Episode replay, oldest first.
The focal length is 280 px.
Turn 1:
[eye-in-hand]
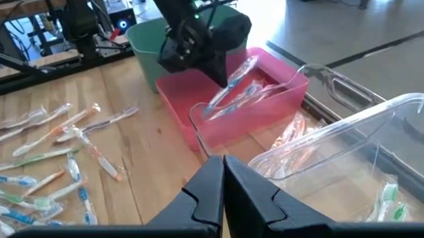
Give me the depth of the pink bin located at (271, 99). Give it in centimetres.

around 49.6 cm

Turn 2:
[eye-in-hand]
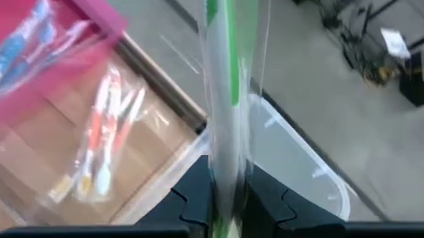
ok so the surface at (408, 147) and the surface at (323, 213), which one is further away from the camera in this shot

the surface at (408, 147)

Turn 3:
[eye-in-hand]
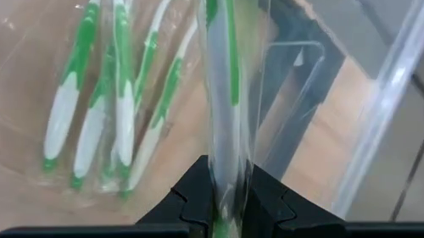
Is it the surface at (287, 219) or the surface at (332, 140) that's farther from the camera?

the surface at (332, 140)

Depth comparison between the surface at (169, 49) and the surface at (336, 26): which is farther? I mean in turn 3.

the surface at (336, 26)

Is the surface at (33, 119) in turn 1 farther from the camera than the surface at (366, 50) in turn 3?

yes

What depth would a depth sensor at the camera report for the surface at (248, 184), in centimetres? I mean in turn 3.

around 8.1 cm

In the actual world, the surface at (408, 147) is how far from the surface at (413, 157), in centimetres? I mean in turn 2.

around 8.3 cm

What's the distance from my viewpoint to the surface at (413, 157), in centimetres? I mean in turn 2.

around 233.6 cm

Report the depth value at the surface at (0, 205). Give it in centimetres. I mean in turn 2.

around 28.5 cm

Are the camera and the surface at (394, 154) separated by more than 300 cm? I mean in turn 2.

no

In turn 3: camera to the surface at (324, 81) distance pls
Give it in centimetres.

around 30.0 cm

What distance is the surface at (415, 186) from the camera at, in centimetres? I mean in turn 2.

around 218.2 cm

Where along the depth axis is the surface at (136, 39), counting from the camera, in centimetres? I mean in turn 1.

around 67.3 cm

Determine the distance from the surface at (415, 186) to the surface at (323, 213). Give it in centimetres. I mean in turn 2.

around 267.4 cm

